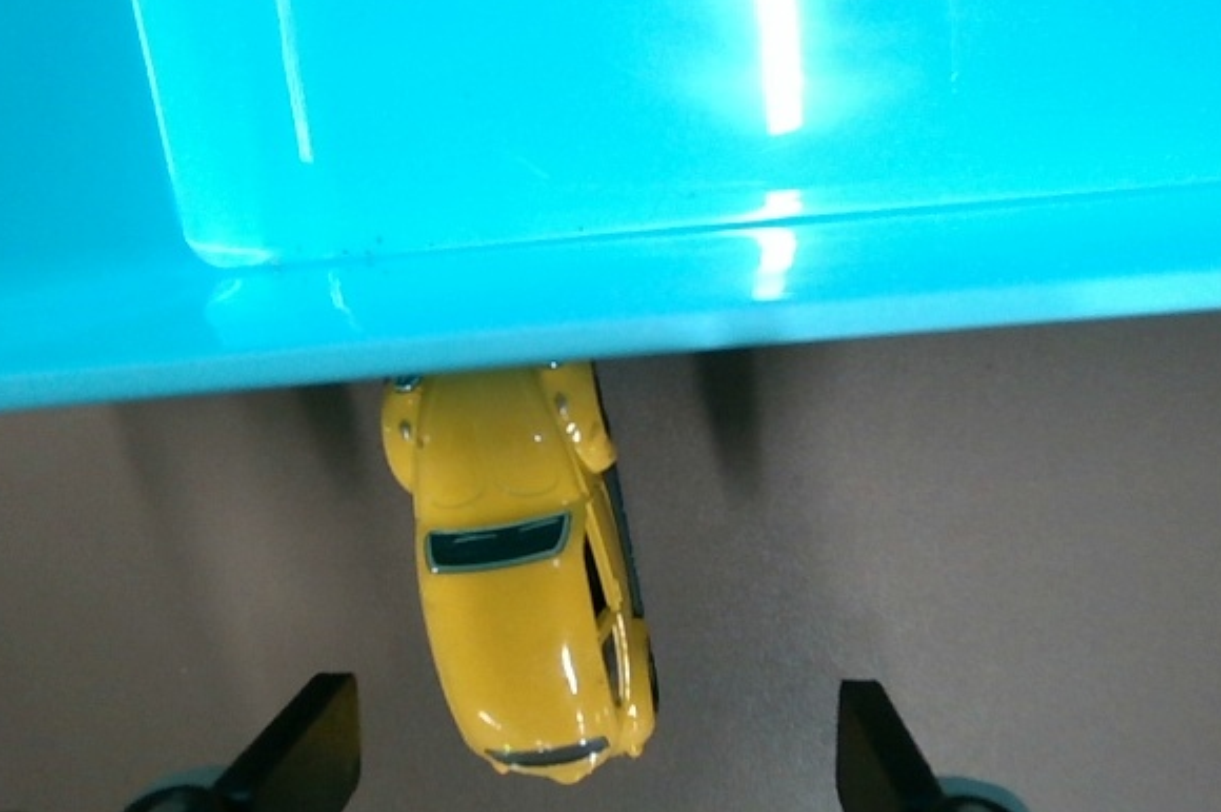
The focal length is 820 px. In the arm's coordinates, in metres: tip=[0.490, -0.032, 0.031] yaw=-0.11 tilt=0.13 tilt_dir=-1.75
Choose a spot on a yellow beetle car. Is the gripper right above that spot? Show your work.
Yellow beetle car: pixel (502, 455)
Where the gripper would land: (603, 697)
Error right in the image ≈ -0.021 m
Error up in the image ≈ 0.051 m
Image right, in the arm's axes = (cos(yaw), sin(yaw)) = (cos(-0.11), sin(-0.11)) = (0.994, -0.110)
Image up, in the arm's axes = (-sin(yaw), cos(yaw)) = (0.110, 0.994)
Move = error right · image right + error up · image up = -0.021 · (0.994, -0.110) + 0.051 · (0.110, 0.994) = (-0.015, 0.053) m
New position = tip + move = (0.490, -0.032) + (-0.015, 0.053) = (0.475, 0.021) m
Distance to move = √((-0.015)² + 0.053²) = 0.055 m
Lined up (within 0.02 m)? 0.055 ≥ 0.02, so no
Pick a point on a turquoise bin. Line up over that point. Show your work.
Turquoise bin: pixel (295, 144)
Where the gripper would land: (603, 697)
Error right in the image ≈ -0.065 m
Error up in the image ≈ 0.117 m
Image right, in the arm's axes = (cos(yaw), sin(yaw)) = (cos(-0.11), sin(-0.11)) = (0.994, -0.110)
Image up, in the arm's axes = (-sin(yaw), cos(yaw)) = (0.110, 0.994)
Move = error right · image right + error up · image up = -0.065 · (0.994, -0.110) + 0.117 · (0.110, 0.994) = (-0.052, 0.123) m
New position = tip + move = (0.490, -0.032) + (-0.052, 0.123) = (0.438, 0.091) m
Distance to move = √((-0.052)² + 0.123²) = 0.134 m
Lined up before moving (within 0.02 m)? 0.134 ≥ 0.02, so no
